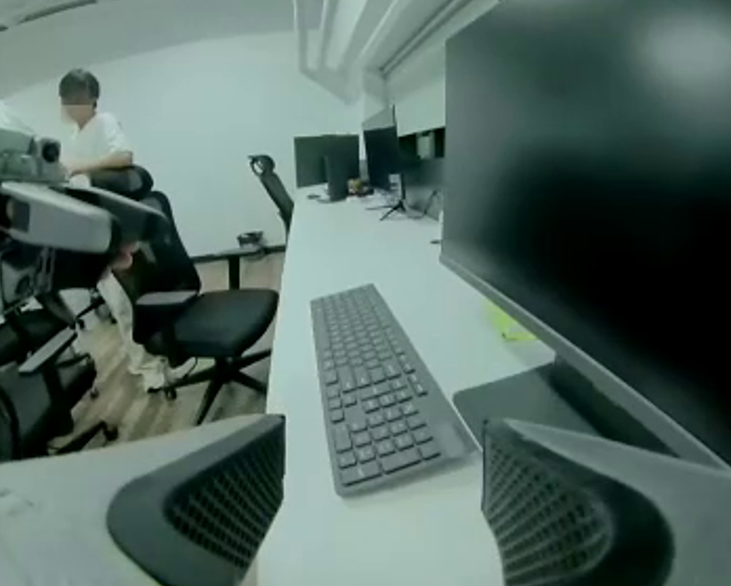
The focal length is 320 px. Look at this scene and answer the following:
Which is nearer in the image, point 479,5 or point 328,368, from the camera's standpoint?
point 328,368

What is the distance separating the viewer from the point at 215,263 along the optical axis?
3.517 m

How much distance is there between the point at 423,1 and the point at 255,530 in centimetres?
184.1

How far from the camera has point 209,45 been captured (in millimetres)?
2670

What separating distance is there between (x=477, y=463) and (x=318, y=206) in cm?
174.6

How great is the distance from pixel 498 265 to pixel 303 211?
1.588 m

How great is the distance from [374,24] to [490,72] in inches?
86.75

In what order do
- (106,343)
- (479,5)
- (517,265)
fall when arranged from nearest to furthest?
(517,265) → (479,5) → (106,343)

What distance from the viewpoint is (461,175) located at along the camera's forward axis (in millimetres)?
377

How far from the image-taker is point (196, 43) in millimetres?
2627

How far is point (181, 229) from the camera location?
332.4 cm

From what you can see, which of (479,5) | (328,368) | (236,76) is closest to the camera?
(328,368)

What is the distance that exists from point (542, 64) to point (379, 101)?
2.697m

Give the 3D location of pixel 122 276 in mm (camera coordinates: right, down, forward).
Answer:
(-944, -49, 1081)

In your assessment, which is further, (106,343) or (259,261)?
(259,261)

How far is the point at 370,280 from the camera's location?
0.734 meters

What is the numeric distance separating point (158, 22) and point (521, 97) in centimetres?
427.6

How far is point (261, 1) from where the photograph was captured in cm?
260.8

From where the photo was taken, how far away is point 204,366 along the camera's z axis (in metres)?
1.703

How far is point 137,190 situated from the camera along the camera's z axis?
46.86 inches

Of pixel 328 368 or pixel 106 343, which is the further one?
pixel 106 343

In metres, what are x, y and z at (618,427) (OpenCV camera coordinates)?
(0.245, 0.138, 0.250)

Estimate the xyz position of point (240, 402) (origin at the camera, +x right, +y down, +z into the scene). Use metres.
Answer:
(-0.604, 0.533, 1.471)
